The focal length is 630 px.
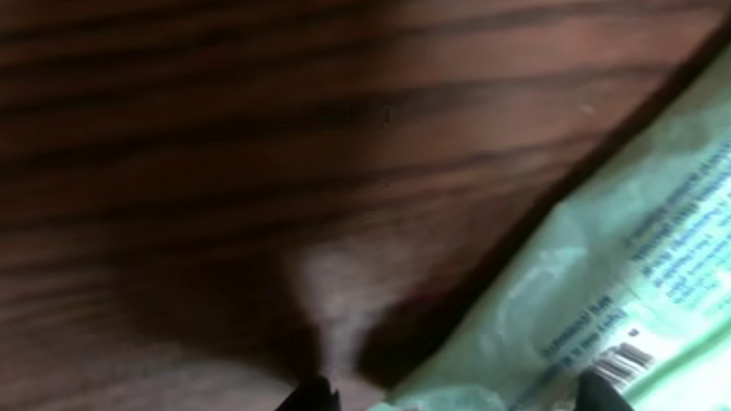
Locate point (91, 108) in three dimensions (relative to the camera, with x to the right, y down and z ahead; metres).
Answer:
(-0.033, -0.012, 0.079)

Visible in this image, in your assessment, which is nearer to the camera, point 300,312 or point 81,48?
point 81,48

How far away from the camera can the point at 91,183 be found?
0.08 metres

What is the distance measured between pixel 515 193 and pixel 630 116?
0.070ft

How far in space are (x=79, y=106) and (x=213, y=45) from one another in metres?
0.02

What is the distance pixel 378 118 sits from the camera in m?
0.09

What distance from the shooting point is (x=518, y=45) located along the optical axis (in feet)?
0.27

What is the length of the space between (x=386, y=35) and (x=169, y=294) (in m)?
0.05

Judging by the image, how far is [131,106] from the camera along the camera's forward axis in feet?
0.26

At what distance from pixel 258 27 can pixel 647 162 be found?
5.8 centimetres

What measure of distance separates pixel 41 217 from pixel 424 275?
5.3cm

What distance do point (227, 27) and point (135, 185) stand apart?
0.078 ft

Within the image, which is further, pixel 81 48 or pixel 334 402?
pixel 334 402

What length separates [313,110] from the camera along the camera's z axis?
84mm

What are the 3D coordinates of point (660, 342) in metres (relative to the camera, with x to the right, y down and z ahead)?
(0.044, 0.021, 0.089)

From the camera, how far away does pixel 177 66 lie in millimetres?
79

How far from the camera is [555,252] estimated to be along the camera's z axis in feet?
0.29

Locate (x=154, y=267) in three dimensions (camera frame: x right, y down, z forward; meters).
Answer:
(-0.028, 0.008, 0.090)

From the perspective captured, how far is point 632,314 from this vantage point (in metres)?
0.09

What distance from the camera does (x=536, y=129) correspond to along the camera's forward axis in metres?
0.09
